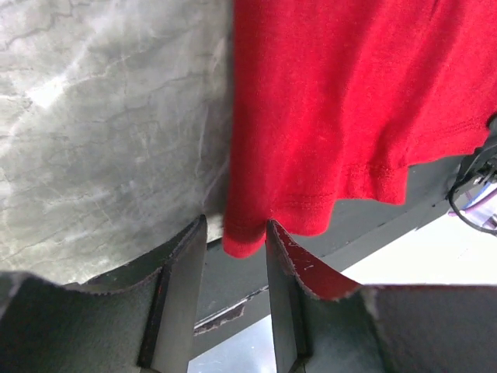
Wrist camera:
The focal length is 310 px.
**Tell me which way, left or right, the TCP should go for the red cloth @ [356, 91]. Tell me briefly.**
That's right.

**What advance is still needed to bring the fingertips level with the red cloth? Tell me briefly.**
Something like 4.4 centimetres.

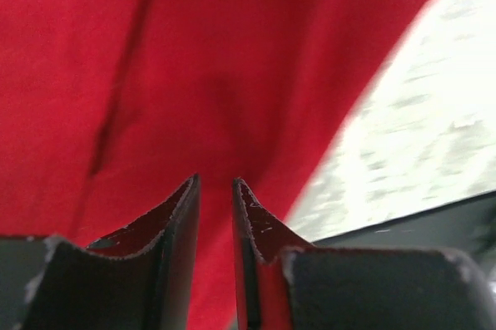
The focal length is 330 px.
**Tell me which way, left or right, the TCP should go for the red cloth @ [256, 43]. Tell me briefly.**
That's right.

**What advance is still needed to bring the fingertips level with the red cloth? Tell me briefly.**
Something like 4.8 centimetres.

